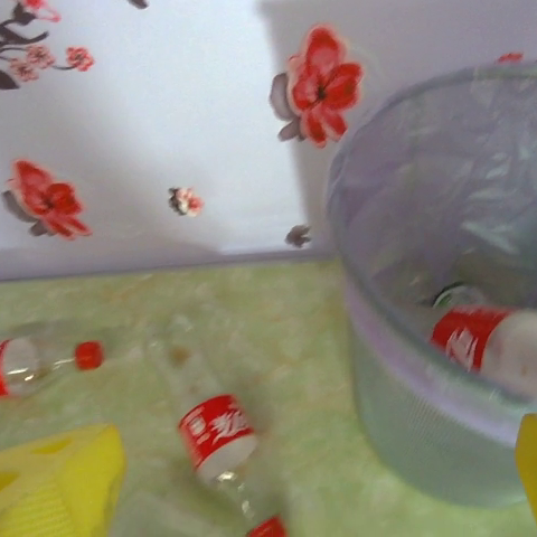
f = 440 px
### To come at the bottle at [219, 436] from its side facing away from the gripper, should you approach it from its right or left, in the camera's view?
Left

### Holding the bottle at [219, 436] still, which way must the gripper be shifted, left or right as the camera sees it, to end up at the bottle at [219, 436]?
Left

